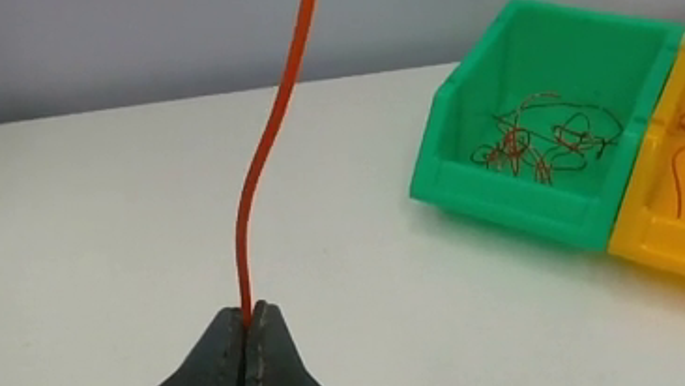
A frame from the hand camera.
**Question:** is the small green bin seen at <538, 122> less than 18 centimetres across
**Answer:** yes

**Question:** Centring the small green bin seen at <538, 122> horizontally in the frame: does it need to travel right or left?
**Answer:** left

